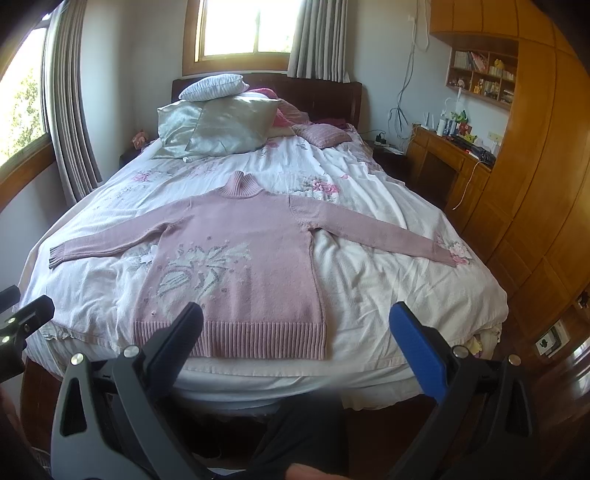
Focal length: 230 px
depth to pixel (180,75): 1.535 m
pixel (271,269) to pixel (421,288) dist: 0.388 m
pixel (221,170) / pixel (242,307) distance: 0.701 m
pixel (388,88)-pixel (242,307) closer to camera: pixel (242,307)
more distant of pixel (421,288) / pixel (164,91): pixel (164,91)
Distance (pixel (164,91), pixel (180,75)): 0.231 m
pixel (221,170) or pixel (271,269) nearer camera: pixel (271,269)
